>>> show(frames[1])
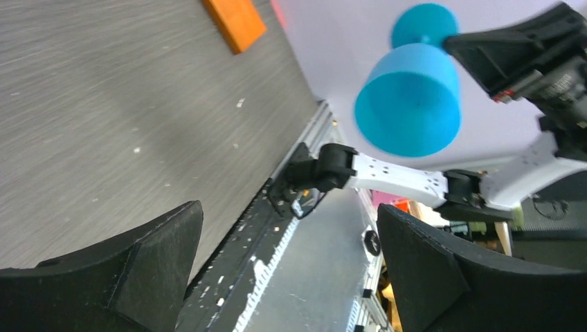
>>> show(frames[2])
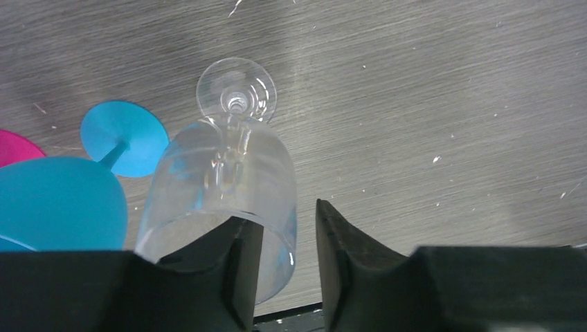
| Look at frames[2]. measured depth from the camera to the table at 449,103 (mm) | 281 |
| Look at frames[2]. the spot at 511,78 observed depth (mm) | 275 |
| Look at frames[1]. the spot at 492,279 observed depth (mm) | 62 |
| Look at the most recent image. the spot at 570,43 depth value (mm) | 264 |
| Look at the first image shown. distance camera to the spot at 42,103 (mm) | 317 |
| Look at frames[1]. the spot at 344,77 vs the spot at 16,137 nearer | spot at 16,137 |
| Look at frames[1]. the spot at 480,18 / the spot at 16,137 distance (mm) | 806 |
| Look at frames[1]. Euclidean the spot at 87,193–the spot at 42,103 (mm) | 106 |
